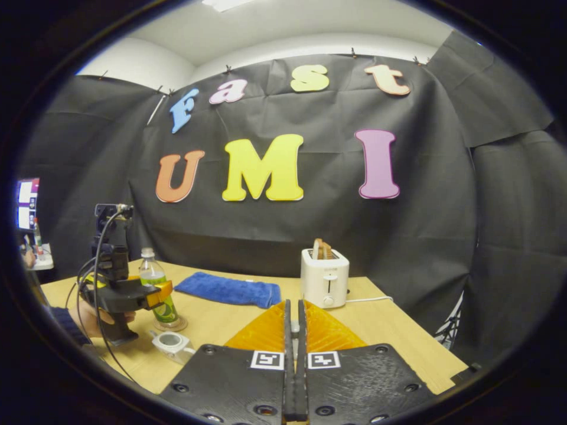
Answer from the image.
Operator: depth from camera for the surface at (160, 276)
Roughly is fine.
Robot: 32 centimeters
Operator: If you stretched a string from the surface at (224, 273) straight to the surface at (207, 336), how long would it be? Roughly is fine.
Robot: 46 centimeters
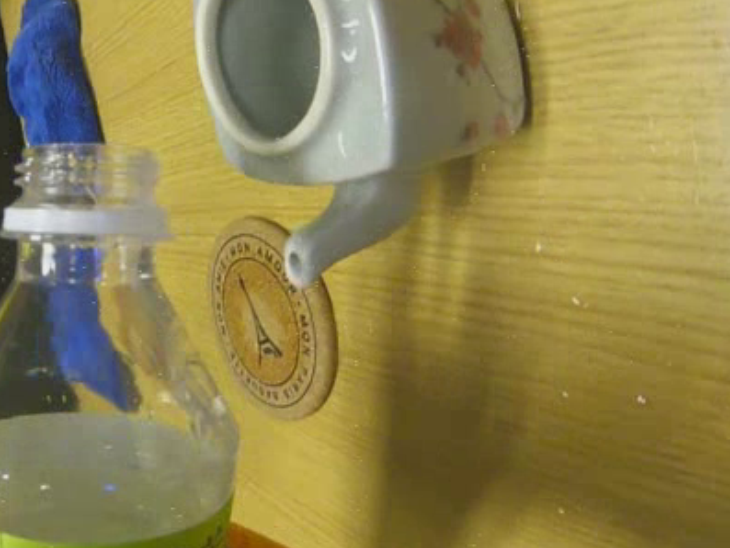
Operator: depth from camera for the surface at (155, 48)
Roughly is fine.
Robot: 32 centimeters
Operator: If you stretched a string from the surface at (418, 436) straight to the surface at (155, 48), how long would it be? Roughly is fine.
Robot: 29 centimeters
